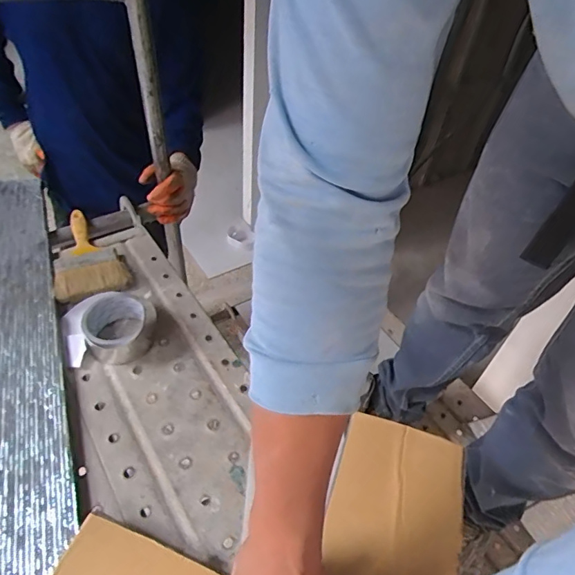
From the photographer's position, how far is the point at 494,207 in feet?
1.735

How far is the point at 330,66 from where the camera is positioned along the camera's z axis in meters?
0.218

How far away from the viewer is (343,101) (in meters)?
0.222

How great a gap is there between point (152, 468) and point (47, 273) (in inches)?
13.83

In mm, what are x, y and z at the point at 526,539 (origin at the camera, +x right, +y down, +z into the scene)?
(448, 473, 823)

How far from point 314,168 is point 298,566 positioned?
256 mm

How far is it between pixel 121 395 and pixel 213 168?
4.862 ft

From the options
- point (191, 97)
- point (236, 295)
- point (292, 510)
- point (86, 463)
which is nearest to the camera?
point (292, 510)

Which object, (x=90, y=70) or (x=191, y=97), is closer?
(x=191, y=97)

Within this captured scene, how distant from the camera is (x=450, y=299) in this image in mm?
651

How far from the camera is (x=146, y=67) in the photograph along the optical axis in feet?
2.241

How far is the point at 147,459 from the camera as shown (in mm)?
500

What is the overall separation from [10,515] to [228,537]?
0.217m

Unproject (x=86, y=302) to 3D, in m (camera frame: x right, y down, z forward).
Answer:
(-0.277, 0.020, 0.602)

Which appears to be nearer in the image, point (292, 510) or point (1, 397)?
point (292, 510)

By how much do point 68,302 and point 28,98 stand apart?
2.116ft

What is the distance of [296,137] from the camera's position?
0.248 meters

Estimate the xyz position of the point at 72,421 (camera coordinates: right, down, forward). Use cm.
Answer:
(-25.8, 16.1, 52.7)

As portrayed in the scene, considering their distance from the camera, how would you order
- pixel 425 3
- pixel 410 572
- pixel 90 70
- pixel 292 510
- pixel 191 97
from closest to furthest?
pixel 425 3, pixel 292 510, pixel 410 572, pixel 191 97, pixel 90 70

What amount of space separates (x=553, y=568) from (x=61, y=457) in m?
0.463

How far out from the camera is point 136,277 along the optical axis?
680 millimetres

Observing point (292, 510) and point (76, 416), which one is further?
point (76, 416)

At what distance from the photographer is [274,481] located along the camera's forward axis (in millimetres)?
291
